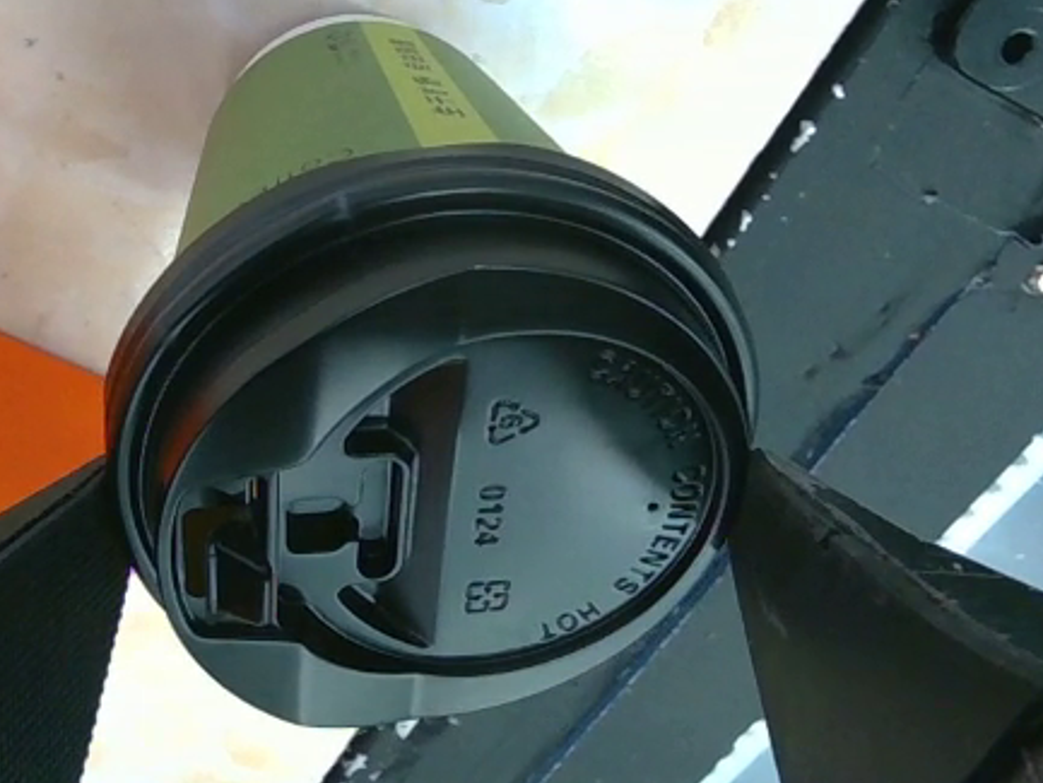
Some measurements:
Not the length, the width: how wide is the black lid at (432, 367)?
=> 7.9 cm.
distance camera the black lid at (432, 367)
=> 11.2 cm.
